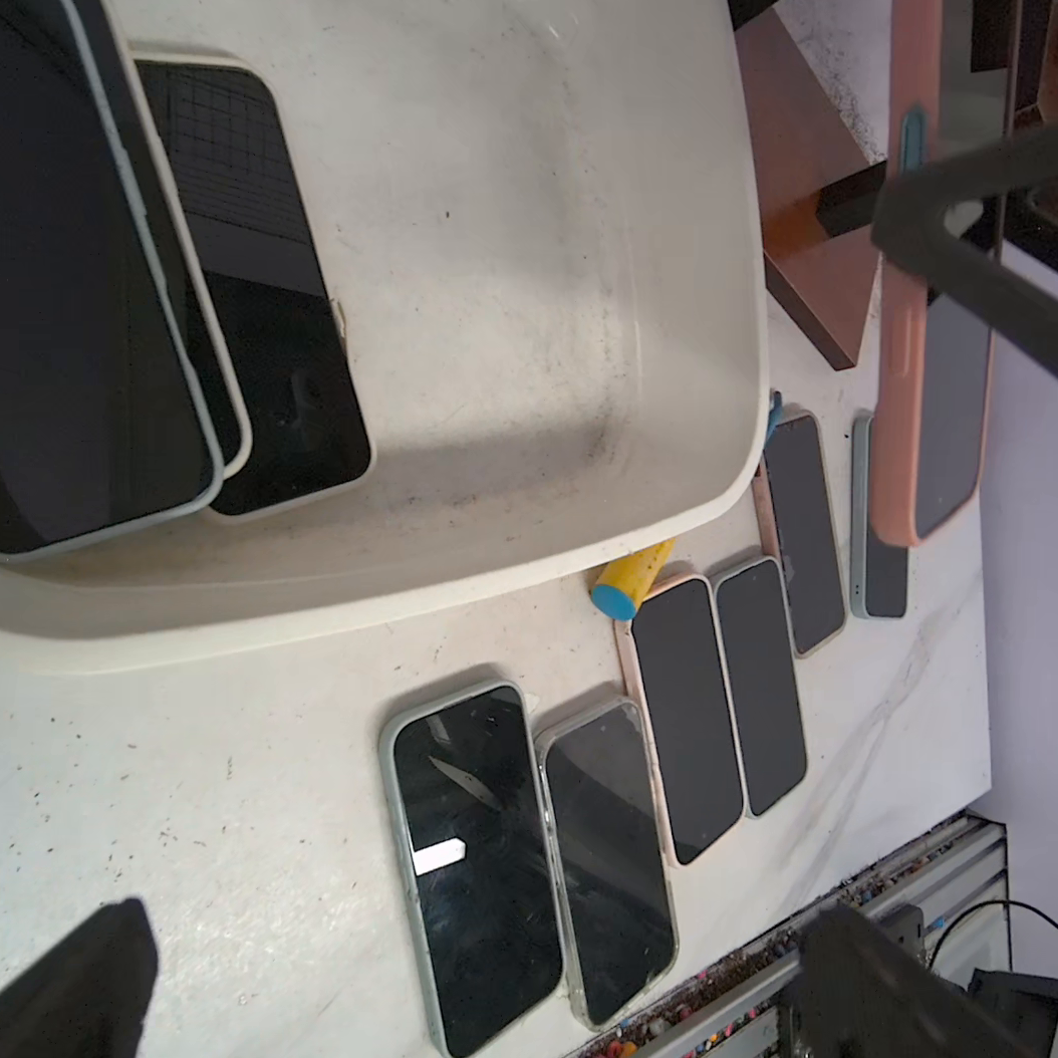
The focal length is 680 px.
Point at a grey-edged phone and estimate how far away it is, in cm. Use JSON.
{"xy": [752, 609], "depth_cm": 43.7}
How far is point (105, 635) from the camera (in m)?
0.164
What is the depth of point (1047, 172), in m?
0.152
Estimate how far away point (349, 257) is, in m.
0.287
